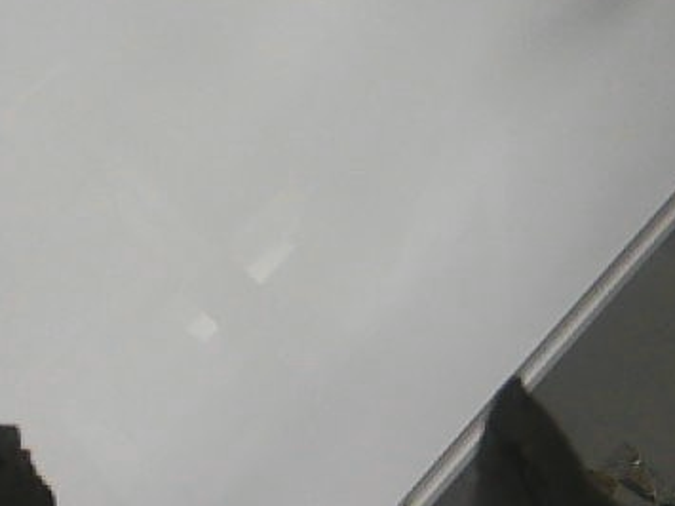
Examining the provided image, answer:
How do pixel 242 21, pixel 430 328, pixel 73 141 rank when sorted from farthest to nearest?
pixel 430 328 > pixel 242 21 > pixel 73 141

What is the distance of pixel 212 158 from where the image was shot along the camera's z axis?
0.333 meters

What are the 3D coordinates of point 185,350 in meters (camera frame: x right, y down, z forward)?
(-0.058, 0.037, 0.349)

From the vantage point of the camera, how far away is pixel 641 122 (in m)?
0.475

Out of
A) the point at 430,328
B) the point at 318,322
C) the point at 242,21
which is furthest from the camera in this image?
the point at 430,328

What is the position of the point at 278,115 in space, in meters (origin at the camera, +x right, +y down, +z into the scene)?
(-0.022, -0.051, 0.345)

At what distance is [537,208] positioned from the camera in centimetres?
44.8

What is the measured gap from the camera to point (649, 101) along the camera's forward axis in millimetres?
473

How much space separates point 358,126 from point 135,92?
97 mm

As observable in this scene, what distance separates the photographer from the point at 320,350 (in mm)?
391

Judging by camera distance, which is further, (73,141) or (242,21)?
(242,21)

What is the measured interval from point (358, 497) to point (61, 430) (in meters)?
0.160

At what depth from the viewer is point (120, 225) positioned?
31.9 centimetres

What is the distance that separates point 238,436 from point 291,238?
85 millimetres

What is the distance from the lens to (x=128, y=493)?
1.152 feet

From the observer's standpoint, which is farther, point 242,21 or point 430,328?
point 430,328

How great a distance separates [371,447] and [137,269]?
15.7cm

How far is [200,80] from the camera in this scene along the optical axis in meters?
0.322

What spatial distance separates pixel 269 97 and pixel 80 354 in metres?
0.115

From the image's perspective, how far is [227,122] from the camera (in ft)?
1.091

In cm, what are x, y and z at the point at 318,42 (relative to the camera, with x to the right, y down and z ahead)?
(-0.7, -7.7, 34.6)

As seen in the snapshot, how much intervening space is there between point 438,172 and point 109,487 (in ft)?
0.613

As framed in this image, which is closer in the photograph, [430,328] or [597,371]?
[430,328]
